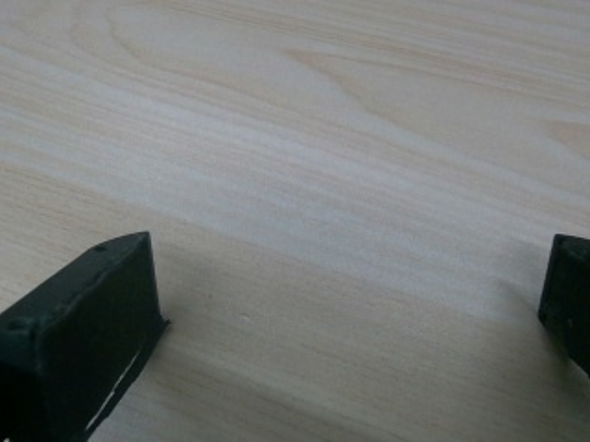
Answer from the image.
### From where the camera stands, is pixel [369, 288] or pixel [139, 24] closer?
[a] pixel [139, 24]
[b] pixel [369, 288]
b

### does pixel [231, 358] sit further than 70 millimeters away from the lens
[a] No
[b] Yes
b

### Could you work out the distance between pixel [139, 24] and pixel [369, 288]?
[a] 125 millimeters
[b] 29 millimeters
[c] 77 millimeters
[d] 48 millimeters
a

